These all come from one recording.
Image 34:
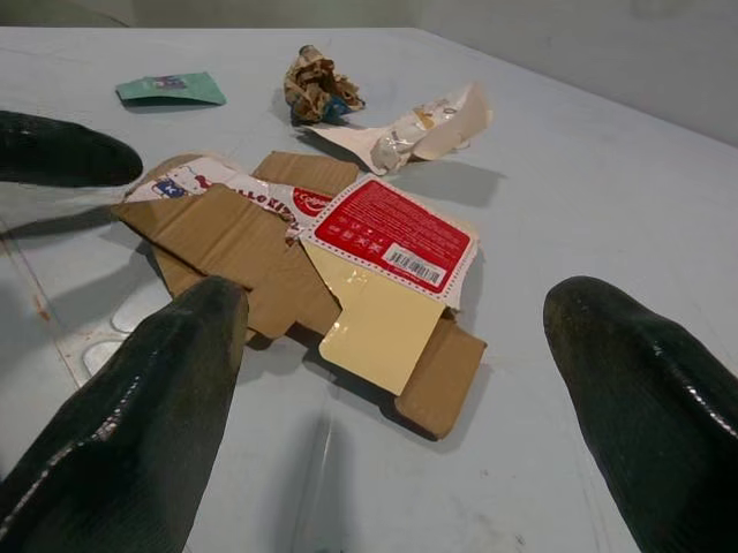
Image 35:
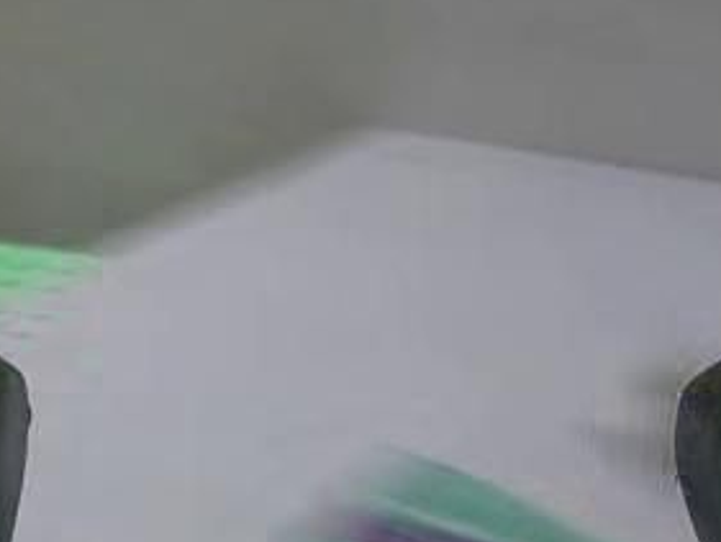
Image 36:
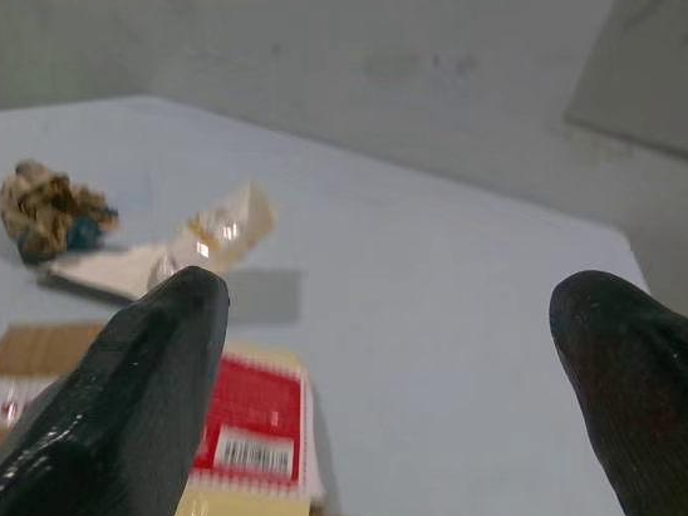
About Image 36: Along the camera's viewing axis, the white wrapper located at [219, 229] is 32.7 centimeters out.
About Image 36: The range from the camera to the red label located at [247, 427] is 22.3 centimeters.
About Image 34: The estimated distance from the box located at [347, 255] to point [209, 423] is 16.2 centimeters.
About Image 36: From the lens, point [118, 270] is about 32.8 centimeters away.
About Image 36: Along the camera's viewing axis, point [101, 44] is 87.2 centimeters out.
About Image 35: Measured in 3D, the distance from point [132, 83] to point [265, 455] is 70.4 centimeters.
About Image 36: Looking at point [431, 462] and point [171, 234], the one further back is point [171, 234].
